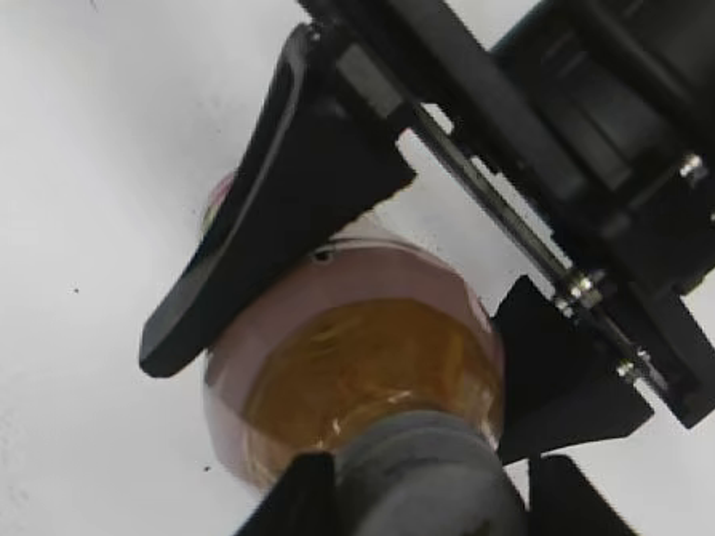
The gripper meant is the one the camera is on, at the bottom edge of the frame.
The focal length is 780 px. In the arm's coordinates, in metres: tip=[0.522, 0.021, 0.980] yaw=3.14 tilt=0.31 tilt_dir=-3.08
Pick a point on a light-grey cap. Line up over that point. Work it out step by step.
Light-grey cap: pixel (429, 533)
Spot straight below the gripper: (434, 519)
Offset right in the picture ≈ -0.005 m
Offset up in the picture ≈ 0.005 m
Picture right, in the arm's axes = (cos(yaw), sin(yaw)) = (cos(3.14), sin(3.14)) = (-1.000, 0.002)
Picture up, in the arm's axes = (-sin(yaw), cos(yaw)) = (-0.002, -1.000)
Move = offset right · picture right + offset up · picture up = -0.005 · (-1.000, 0.002) + 0.005 · (-0.002, -1.000) = (0.005, -0.005) m
Goal = tip + move = (0.522, 0.021) + (0.005, -0.005) = (0.527, 0.016) m
Distance to move = √(0.005² + (-0.005)²) = 0.007 m
Already lined up (within 0.02 m)? 0.007 < 0.02, so yes
